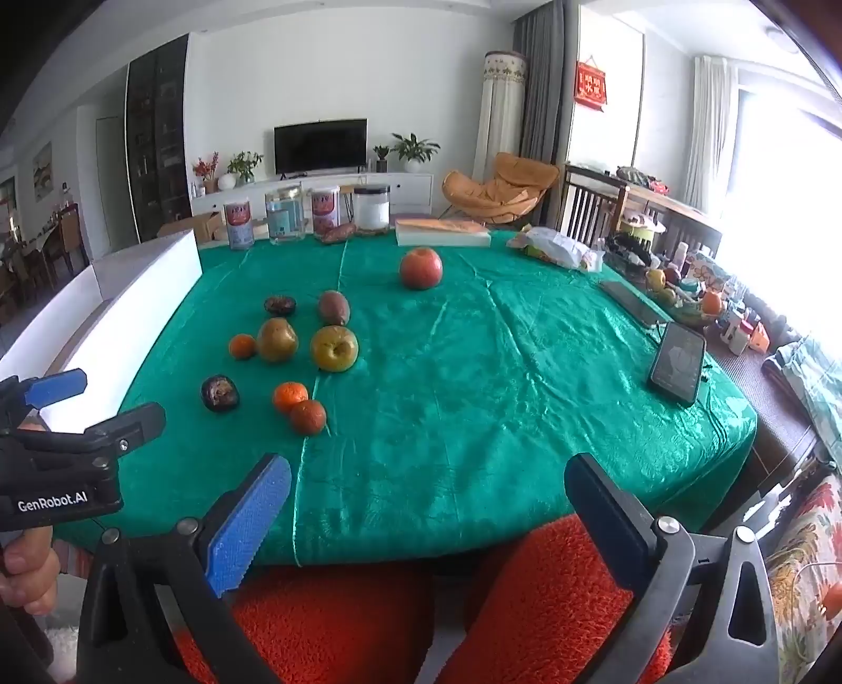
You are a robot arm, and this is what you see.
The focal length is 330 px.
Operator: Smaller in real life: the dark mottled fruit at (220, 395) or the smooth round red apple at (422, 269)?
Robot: The dark mottled fruit
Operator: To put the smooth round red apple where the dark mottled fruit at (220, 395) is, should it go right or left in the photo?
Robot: Left
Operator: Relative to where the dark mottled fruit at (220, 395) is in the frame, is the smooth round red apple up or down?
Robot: Up
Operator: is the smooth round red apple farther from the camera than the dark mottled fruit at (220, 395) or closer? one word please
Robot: Farther
